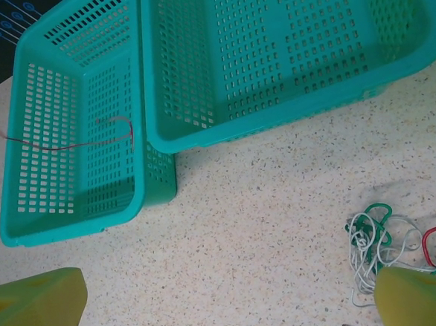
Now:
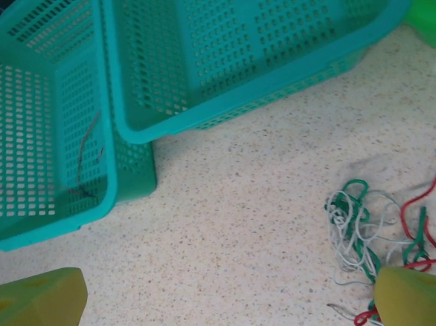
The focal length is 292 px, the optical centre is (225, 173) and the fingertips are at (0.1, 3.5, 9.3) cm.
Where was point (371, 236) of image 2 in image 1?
[392, 261]
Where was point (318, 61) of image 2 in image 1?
[354, 88]
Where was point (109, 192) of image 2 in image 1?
[135, 198]
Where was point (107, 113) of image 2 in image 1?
[139, 121]
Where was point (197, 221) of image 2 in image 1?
[215, 231]
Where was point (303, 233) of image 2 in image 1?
[321, 252]
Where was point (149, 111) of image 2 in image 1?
[178, 121]
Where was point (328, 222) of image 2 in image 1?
[348, 243]
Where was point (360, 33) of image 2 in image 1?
[397, 65]
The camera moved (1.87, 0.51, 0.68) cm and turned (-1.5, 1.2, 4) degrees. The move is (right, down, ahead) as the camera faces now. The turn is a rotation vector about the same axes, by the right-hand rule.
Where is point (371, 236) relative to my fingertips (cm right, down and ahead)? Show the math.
In image 1: (392, 261)
Lens distortion: small
Corrected for the turn = (392, 261) rotated by (1.5, -1.2, -4) degrees = (388, 240)
Parallax in x = 388 - 371 = 17 px
Pixels from centre = 388 - 225 = 163 px
Depth = (focal length × move right - pixels from centre × move ahead) / parallax = (292 × 1.87 - 163 × 0.68) / 17 = (546.04 - 110.84) / 17 = 435.2 / 17 = 25.6 cm
Right of the camera ≈ 13.0 cm
Down from the camera ≈ 5.6 cm
From the fingertips = (right, down, depth) - fingertips = (13.0, 5.6, 25.6) - (0.1, 3.5, 9.3) = (12.9, 2.1, 16.3) cm
Between the fingers? no
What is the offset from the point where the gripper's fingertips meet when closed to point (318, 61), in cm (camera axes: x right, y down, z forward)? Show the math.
In image 1: (354, 88)
Lens distortion: small
Corrected for the turn = (354, 88) rotated by (1.5, -1.2, -4) degrees = (341, 72)
Parallax in x = 341 - 318 = 23 px
Pixels from centre = 341 - 225 = 116 px
Depth = (focal length × move right - pixels from centre × move ahead) / parallax = (292 × 1.87 - 116 × 0.68) / 23 = (546.04 - 78.88) / 23 = 467.16 / 23 = 20.3 cm
Right of the camera ≈ 6.6 cm
Down from the camera ≈ -7.9 cm
From the fingertips = (right, down, depth) - fingertips = (6.6, -7.9, 20.3) - (0.1, 3.5, 9.3) = (6.5, -11.4, 11.0) cm
Between the fingers? no
